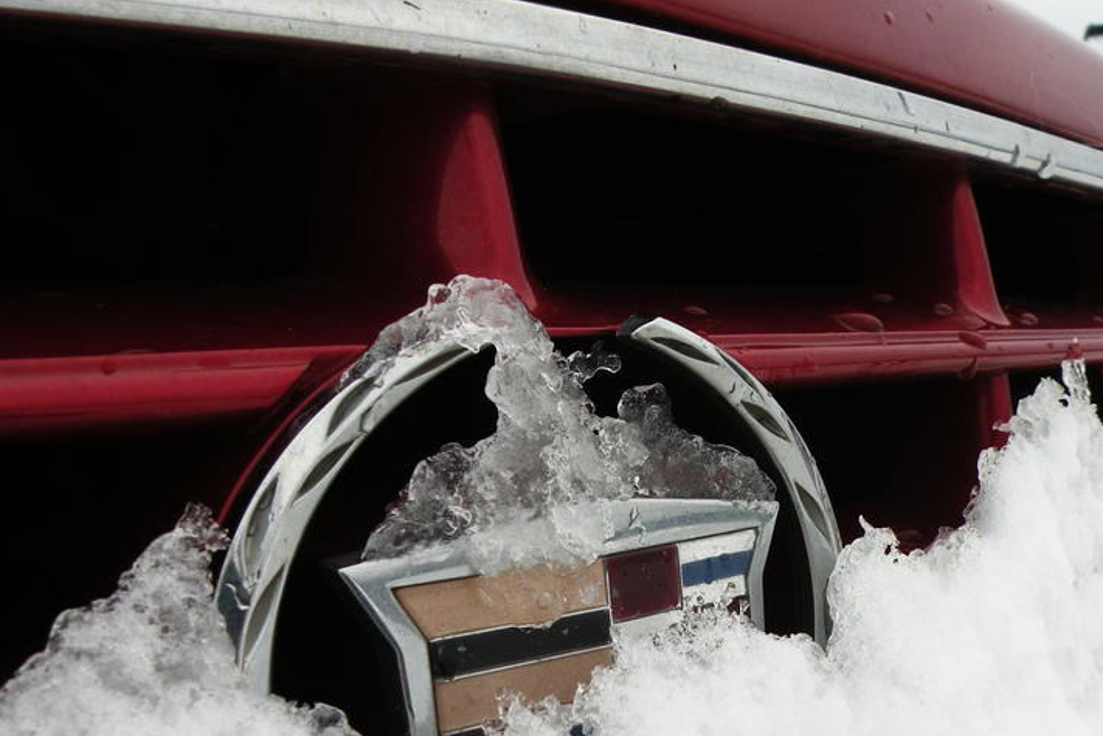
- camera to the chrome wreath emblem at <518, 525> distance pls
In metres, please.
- 0.263m
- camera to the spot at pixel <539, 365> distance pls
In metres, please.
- 0.261m
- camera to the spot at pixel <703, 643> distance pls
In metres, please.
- 0.298m
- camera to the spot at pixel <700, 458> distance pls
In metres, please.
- 0.295m
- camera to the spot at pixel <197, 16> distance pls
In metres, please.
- 0.228m
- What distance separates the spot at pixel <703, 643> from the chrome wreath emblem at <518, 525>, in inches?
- 2.3in
